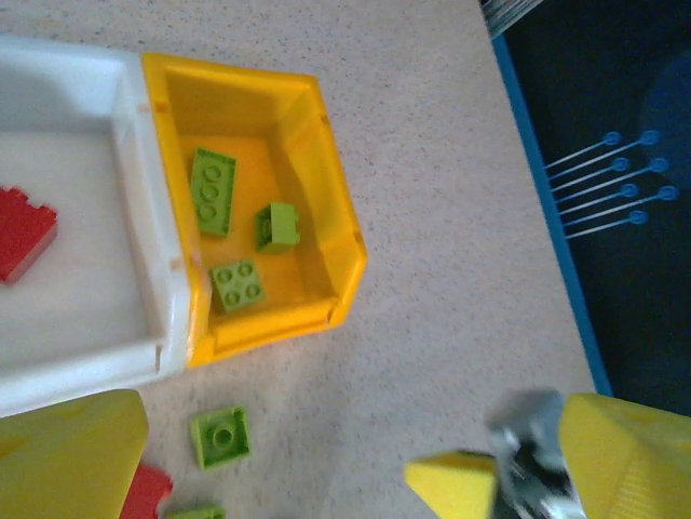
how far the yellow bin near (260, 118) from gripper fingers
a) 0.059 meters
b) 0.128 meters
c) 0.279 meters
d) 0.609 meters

c

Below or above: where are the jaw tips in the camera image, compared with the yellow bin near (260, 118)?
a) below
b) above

a

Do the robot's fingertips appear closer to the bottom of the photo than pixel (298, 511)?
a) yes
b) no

b

